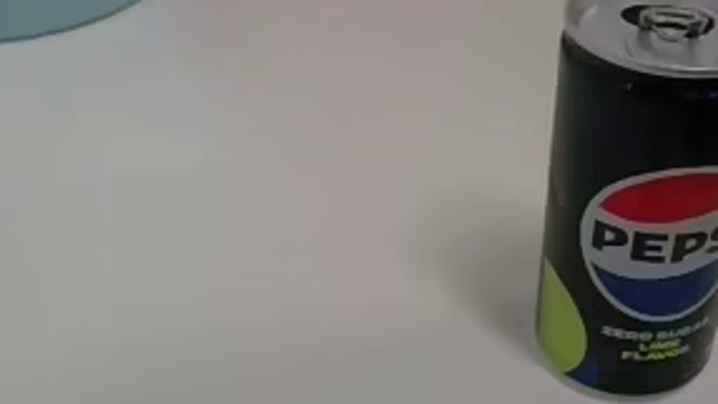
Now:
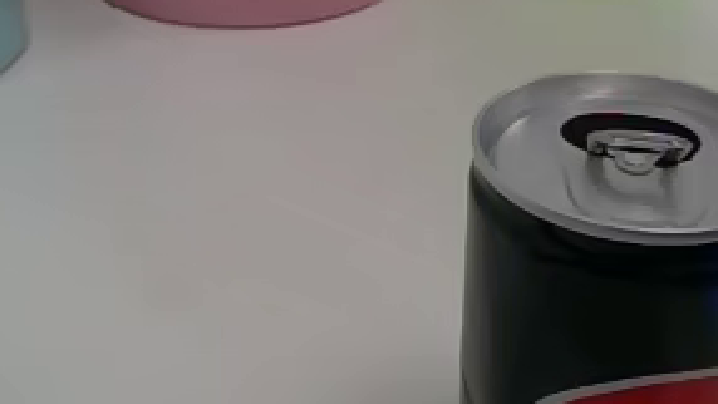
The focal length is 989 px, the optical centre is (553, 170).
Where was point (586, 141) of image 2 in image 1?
[638, 20]
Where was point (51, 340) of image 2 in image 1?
[228, 187]
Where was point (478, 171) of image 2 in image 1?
[568, 36]
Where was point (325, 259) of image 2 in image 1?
[425, 136]
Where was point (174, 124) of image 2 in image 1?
[294, 35]
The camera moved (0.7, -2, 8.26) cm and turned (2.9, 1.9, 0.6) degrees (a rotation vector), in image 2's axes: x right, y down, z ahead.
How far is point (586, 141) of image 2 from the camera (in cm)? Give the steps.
Match in image 1: (638, 20)
Lens distortion: small
Without the rotation = (638, 20) rotated by (-2.9, -1.9, -0.6) degrees = (603, 70)
Shift in y = 70 − 141 = -71 px
Pixels from centre = 70 − 170 = -100 px
Depth = (focal length × move down − pixels from centre × move ahead) ÷ shift = (989 × (-2) − (-100) × 8.26) ÷ (-71) = (-1978 − (-826)) ÷ (-71) = -1152 ÷ (-71) = 16.2 cm
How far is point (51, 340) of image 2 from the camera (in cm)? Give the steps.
Match in image 1: (228, 187)
Lens distortion: small
Without the rotation = (228, 187) rotated by (-2.9, -1.9, -0.6) degrees = (191, 241)
Shift in x = 191 − 51 = 140 px
Pixels from centre = 191 − 553 = -362 px
Depth = (focal length × move right − pixels from centre × move ahead) ÷ shift = (989 × 0.7 − (-362) × 8.26) ÷ 140 = (692.3 − (-2990.12)) ÷ 140 = 3682.42 ÷ 140 = 26.3 cm
